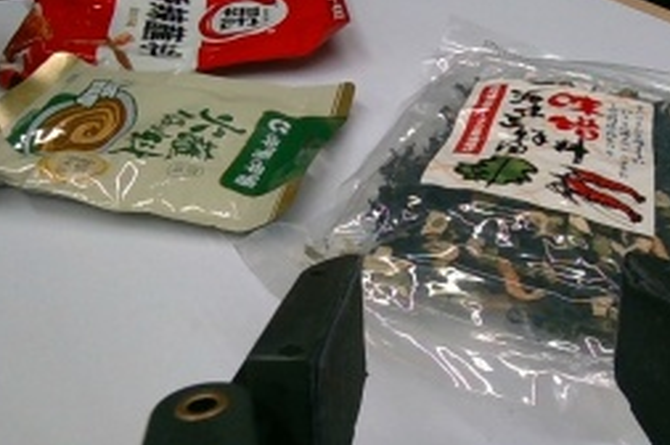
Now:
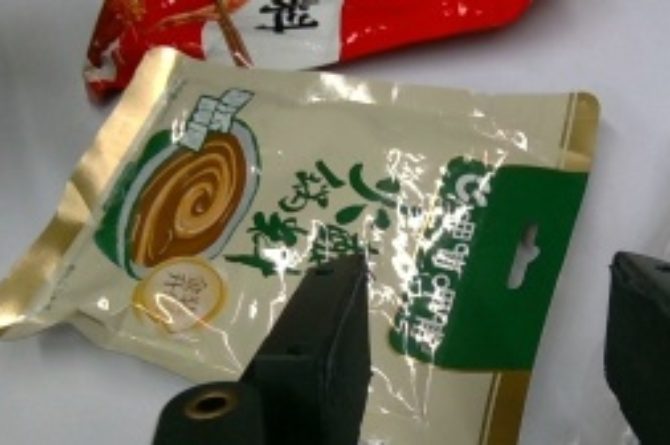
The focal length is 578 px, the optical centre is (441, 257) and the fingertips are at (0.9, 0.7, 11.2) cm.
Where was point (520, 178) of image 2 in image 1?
[308, 122]
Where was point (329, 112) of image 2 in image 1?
[187, 90]
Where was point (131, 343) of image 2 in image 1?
[34, 184]
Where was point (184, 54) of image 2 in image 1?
[81, 60]
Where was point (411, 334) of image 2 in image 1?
[235, 181]
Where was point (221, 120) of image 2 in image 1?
[109, 91]
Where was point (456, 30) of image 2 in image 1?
[273, 57]
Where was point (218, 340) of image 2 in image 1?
[98, 188]
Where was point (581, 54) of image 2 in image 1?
[350, 75]
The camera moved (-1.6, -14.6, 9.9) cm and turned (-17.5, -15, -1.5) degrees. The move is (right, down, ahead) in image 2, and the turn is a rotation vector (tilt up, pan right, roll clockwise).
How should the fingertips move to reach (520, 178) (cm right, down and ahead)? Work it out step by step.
In image 1: (308, 122)
Lens distortion: small
Without the rotation = (308, 122) rotated by (17.5, 15, 1.5) degrees = (462, -81)
Parallax in y = -81 - 178 = -259 px
Pixels from centre = -81 - 257 = -338 px
Depth = (focal length * move down - pixels from centre * move ahead) / parallax = (578 * (-14.6) - (-338) * 9.9) / (-259) = (-8438.8 - (-3346.2)) / (-259) = -5092.6 / (-259) = 19.7 cm
Right of the camera = (x - centre x) * depth / focal length = (520 - 441) * 19.7 / 578 = 2.7 cm
Down from the camera = (y - centre y) * depth / focal length = (178 - 257) * 19.7 / 578 = -2.7 cm
From the fingertips = (right, down, depth) - fingertips = (2.7, -2.7, 19.7) - (0.9, 0.7, 11.2) = (1.8, -3.4, 8.5) cm
Between the fingers? no
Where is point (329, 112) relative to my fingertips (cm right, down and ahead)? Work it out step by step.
In image 1: (187, 90)
Lens distortion: small
Without the rotation = (187, 90) rotated by (17.5, 15, 1.5) degrees = (337, -109)
Parallax in y = -109 - 112 = -221 px
Pixels from centre = -109 - 257 = -366 px
Depth = (focal length * move down - pixels from centre * move ahead) / parallax = (578 * (-14.6) - (-366) * 9.9) / (-221) = (-8438.8 - (-3623.4)) / (-221) = -4815.4 / (-221) = 21.8 cm
Right of the camera = (x - centre x) * depth / focal length = (329 - 441) * 21.8 / 578 = -4.2 cm
Down from the camera = (y - centre y) * depth / focal length = (112 - 257) * 21.8 / 578 = -5.5 cm
From the fingertips = (right, down, depth) - fingertips = (-4.2, -5.5, 21.8) - (0.9, 0.7, 11.2) = (-5.1, -6.2, 10.6) cm
Between the fingers? no
